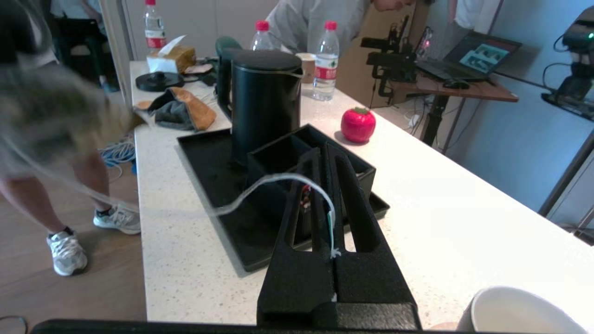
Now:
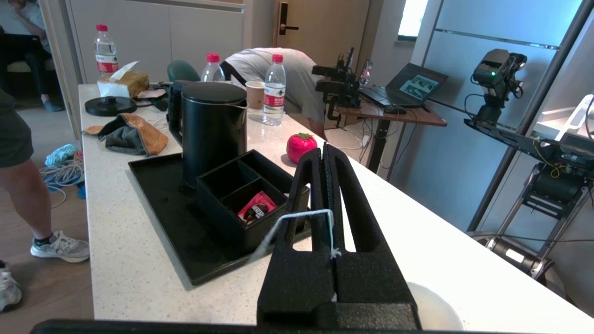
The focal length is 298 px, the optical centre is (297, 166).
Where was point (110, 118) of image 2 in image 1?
[159, 93]
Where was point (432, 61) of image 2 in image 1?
[501, 27]
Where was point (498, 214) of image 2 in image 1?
[576, 203]
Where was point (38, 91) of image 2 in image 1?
[97, 73]
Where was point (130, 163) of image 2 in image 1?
[178, 138]
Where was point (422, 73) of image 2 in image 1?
[488, 41]
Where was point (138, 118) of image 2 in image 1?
[186, 93]
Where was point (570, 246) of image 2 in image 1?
out of view
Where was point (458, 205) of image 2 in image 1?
[526, 191]
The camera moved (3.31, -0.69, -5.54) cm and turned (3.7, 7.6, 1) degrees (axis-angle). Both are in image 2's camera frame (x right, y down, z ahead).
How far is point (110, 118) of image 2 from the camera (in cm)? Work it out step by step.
Same point in image 1: (159, 93)
Lens distortion: small
With the camera's turn undone = (159, 93) rotated by (-3.7, -7.6, -1) degrees = (109, 111)
Parallax in y = 111 − 118 = -7 px, too small to triangulate
Depth by eye ≈ 84.8 cm
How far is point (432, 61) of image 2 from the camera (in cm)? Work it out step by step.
Same point in image 1: (501, 27)
Lens distortion: small
With the camera's turn undone = (501, 27) rotated by (-3.7, -7.6, -1) degrees = (441, 56)
Parallax in x = 441 − 432 = 9 px, too small to triangulate
Depth by eye ≈ 169.7 cm
